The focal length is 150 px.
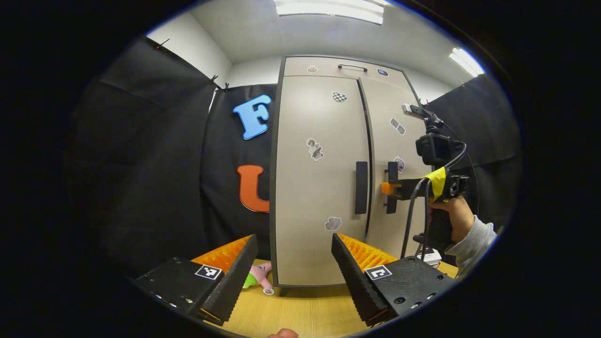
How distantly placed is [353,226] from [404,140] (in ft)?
0.990

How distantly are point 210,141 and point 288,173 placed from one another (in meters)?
0.662

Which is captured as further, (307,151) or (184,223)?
(184,223)

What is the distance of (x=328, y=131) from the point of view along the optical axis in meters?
0.361

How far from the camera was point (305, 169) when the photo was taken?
35.5cm

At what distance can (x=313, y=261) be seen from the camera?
0.339 m

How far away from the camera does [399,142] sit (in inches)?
13.60

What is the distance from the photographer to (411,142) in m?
0.340

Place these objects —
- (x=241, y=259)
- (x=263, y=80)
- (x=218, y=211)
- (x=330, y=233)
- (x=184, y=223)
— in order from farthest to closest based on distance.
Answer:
1. (x=263, y=80)
2. (x=218, y=211)
3. (x=184, y=223)
4. (x=330, y=233)
5. (x=241, y=259)

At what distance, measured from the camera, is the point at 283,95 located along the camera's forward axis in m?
0.373

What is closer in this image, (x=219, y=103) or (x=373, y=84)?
(x=373, y=84)

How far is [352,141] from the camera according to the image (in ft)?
1.175

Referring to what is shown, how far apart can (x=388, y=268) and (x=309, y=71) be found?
0.547 metres

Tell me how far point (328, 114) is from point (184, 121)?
69.4cm

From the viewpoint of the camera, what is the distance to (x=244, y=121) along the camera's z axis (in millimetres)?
797

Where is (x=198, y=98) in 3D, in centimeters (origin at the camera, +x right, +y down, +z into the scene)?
(-57.8, -46.8, 62.0)

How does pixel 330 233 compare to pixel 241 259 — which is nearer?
pixel 241 259

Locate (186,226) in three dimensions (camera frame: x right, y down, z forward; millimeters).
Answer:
(-547, 303, 526)

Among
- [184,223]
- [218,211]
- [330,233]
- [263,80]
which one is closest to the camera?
[330,233]

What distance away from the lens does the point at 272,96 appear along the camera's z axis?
825 mm

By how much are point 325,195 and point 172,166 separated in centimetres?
66.0

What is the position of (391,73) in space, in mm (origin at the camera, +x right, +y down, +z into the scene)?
(357, -428, 377)

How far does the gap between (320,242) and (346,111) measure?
401mm
